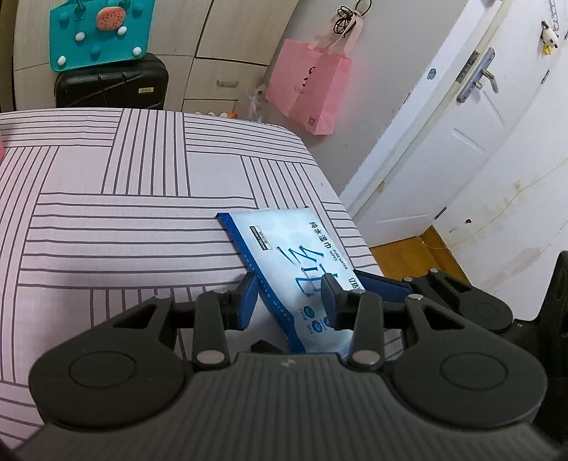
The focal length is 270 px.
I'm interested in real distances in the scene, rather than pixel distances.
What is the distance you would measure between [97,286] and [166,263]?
1.88 inches

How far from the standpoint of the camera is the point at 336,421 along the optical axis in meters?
0.038

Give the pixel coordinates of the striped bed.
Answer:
[124, 199]

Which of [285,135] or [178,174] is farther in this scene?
[285,135]

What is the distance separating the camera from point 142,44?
53.4 cm

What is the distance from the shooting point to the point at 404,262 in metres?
1.340

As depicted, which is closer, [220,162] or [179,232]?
[179,232]

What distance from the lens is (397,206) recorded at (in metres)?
1.008

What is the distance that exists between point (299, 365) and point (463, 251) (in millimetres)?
1673

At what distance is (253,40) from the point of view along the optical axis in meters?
0.877

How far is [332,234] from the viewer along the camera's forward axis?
0.236 metres

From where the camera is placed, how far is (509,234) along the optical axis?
1.084 metres

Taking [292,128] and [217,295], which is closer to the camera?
[217,295]

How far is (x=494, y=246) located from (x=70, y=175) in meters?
1.702

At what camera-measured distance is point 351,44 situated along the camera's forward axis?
67.4cm

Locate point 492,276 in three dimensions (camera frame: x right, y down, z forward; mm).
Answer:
(1203, 330, 1171)

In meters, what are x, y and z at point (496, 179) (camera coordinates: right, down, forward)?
(1.163, -0.223, 1.118)

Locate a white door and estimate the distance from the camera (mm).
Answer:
[444,142], 769 mm

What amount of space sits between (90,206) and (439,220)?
170.0 cm
